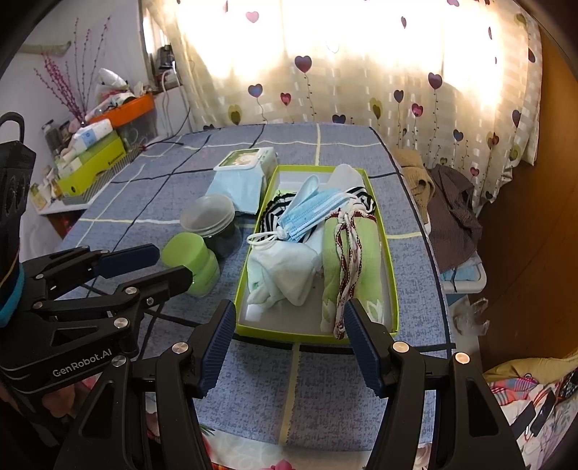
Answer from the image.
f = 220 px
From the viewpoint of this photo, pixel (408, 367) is 0.06 m away.
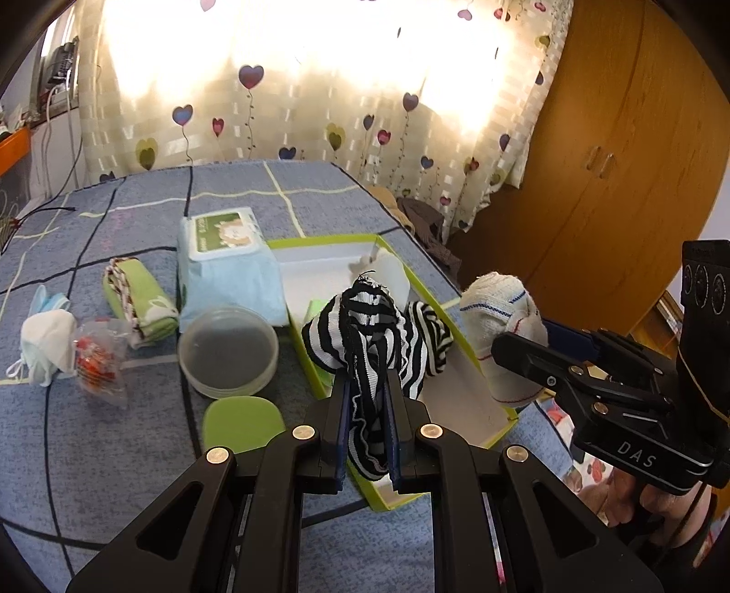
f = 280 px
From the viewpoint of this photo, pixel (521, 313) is 0.14 m away.
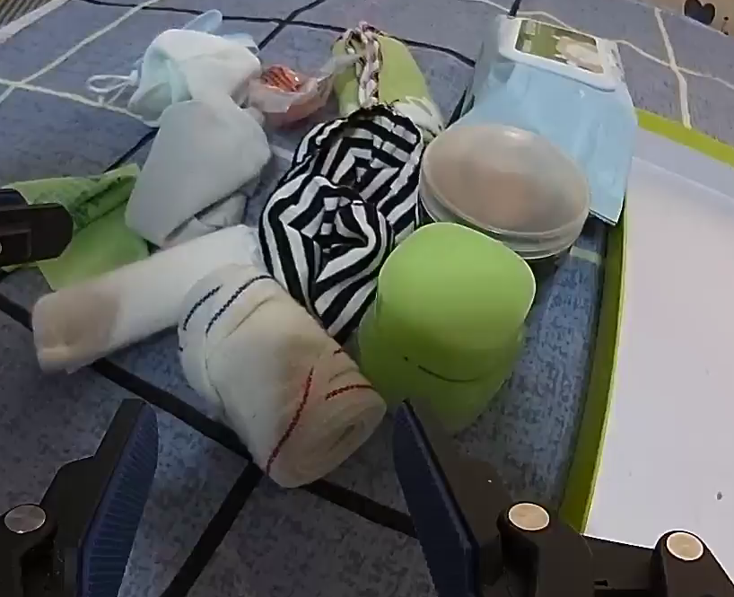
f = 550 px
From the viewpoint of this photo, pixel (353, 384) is 0.17 m away.
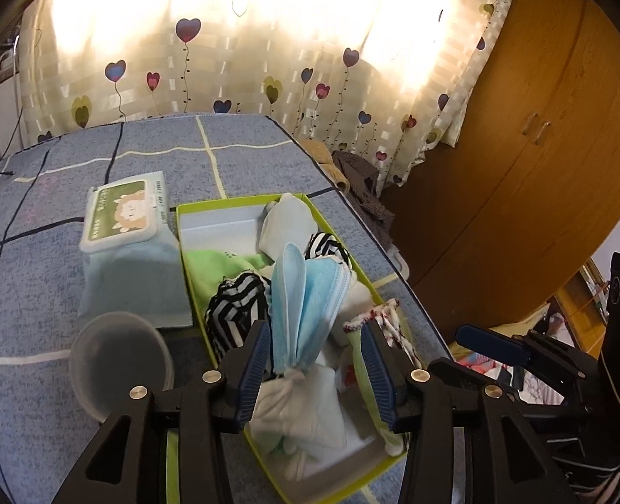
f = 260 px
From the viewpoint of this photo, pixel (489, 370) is 0.61 m away.
